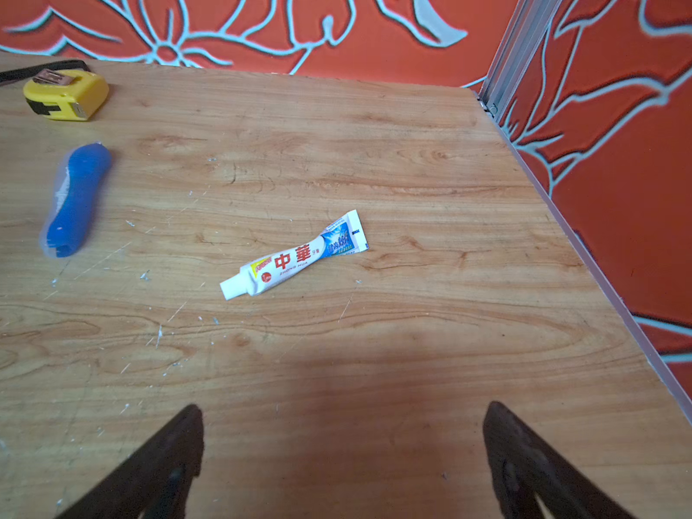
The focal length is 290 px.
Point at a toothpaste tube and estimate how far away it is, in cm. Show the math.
Position in the image: (340, 240)
Endpoints: (220, 286), (362, 229)
Span in pixels = √((362 - 220)² + (286 - 229)²) = 153 px
Actual span ≈ 10.3 cm
Distance from the camera = focal length × actual span / span in pixels = 290 × 10.3 / 153 = 19.5 cm
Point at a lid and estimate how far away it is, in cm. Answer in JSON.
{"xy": [233, 287], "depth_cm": 17.8}
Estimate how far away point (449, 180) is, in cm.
28.8
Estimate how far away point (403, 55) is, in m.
0.439
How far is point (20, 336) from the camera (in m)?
0.162
